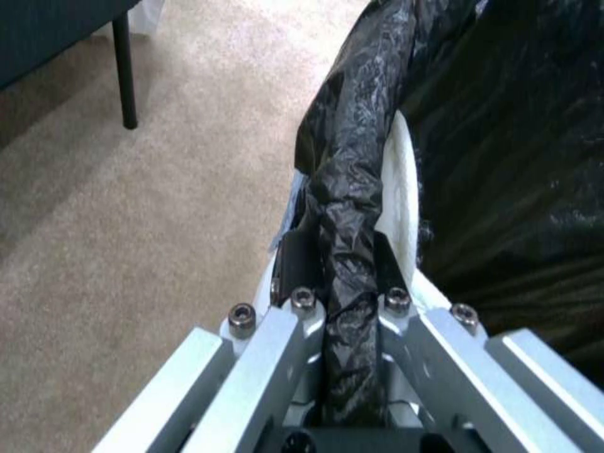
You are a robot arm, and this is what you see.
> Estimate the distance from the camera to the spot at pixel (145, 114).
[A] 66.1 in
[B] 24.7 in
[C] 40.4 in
B
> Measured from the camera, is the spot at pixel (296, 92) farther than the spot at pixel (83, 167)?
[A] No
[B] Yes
B
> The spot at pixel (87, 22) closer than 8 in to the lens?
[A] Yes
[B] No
B
